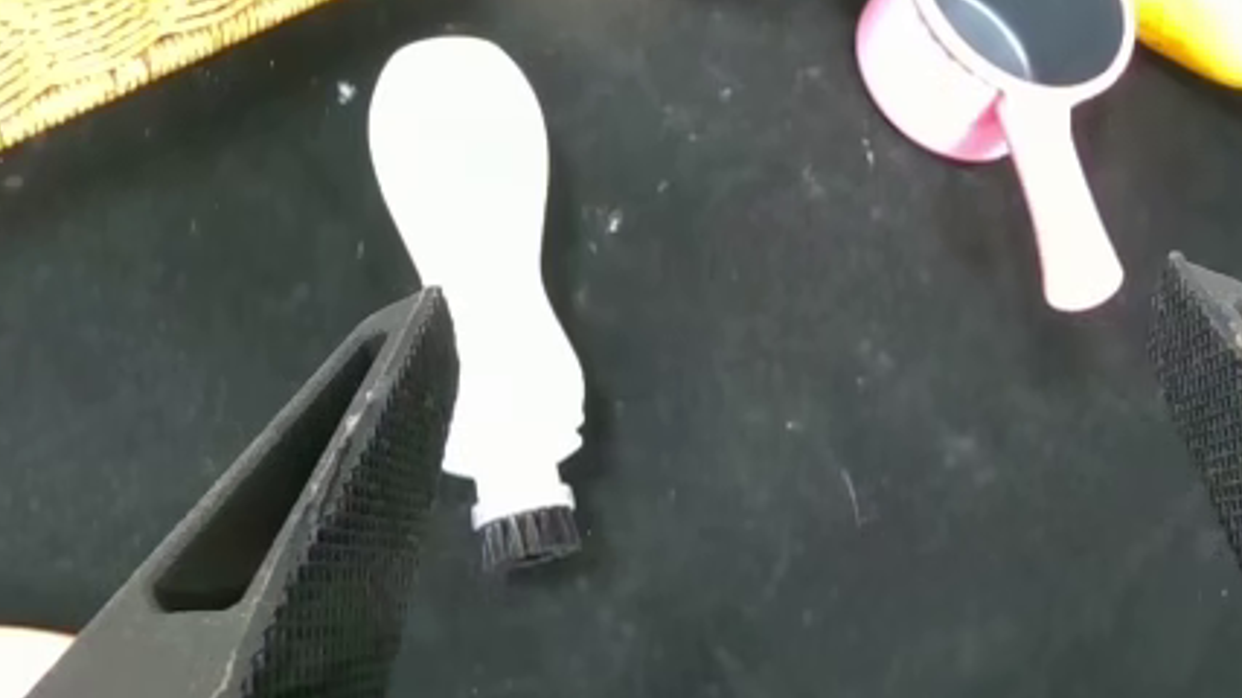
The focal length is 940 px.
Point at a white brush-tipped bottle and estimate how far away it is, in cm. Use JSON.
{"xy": [469, 196], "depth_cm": 25.9}
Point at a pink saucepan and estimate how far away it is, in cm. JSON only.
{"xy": [993, 7], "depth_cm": 36.0}
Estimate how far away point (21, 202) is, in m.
0.251
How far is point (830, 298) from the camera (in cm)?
31.5
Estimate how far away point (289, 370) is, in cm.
25.8
